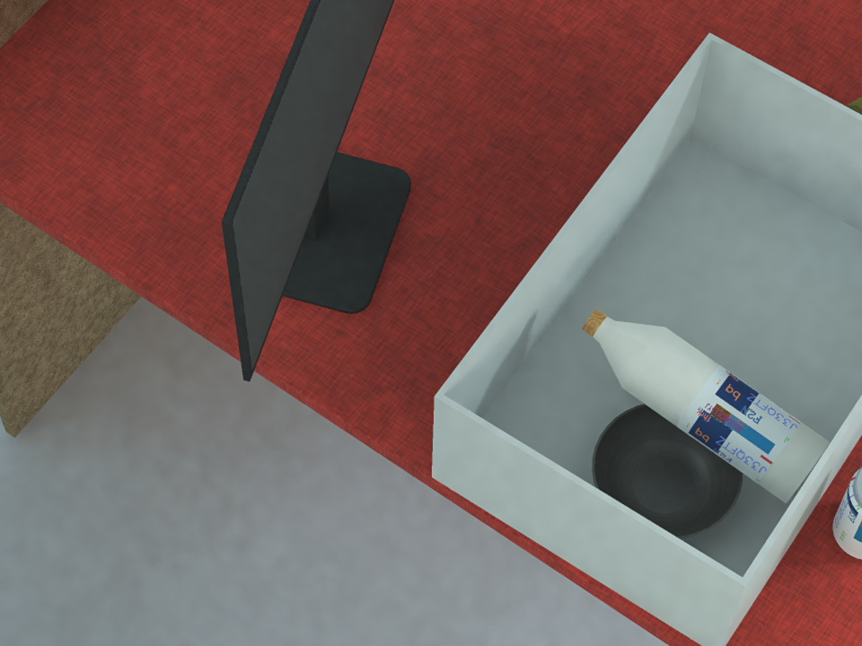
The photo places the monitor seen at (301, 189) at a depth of 2.6m.
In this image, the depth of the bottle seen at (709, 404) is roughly 2.5m.
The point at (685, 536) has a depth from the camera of 2.6m.
